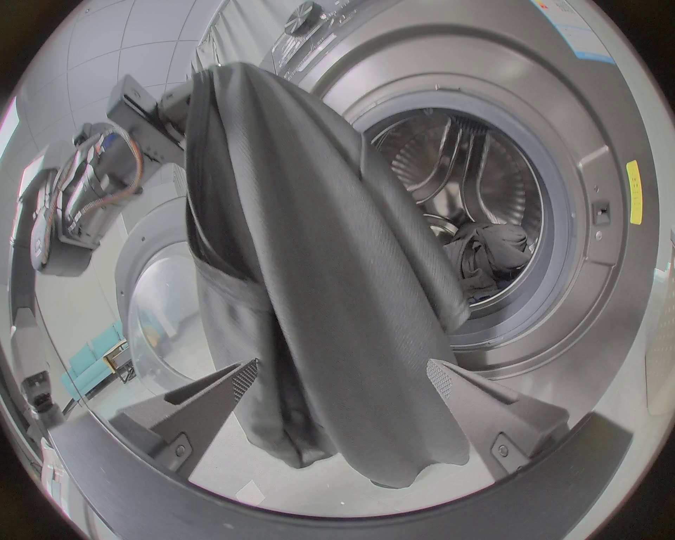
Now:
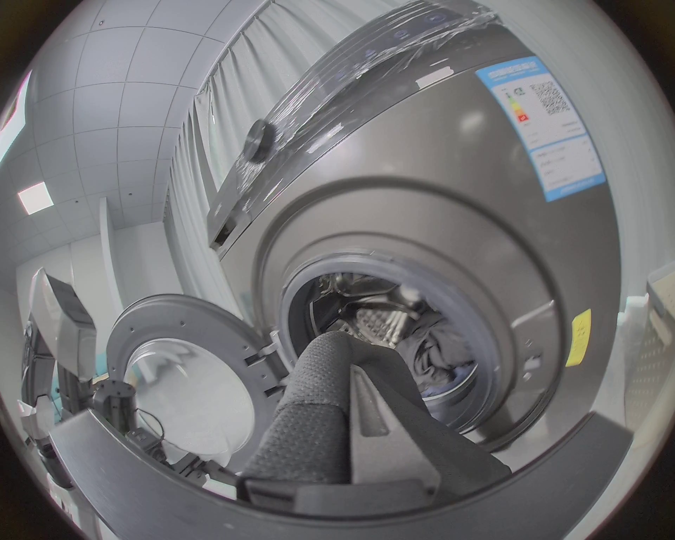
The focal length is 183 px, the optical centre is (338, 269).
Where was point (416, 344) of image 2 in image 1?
[462, 243]
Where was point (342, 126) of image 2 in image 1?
out of view
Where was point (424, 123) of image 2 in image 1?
out of view
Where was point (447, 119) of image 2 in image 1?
out of view
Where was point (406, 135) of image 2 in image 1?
out of view
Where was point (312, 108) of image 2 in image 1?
out of view
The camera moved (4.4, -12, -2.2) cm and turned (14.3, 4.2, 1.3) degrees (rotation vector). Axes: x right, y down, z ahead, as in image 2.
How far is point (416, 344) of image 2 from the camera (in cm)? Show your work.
In image 1: (462, 243)
Lens distortion: too large to triangulate
Depth by eye ~ 30.5 cm
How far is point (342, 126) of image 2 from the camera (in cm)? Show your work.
In image 1: out of view, so can't triangulate
Depth by eye ~ 14.1 cm
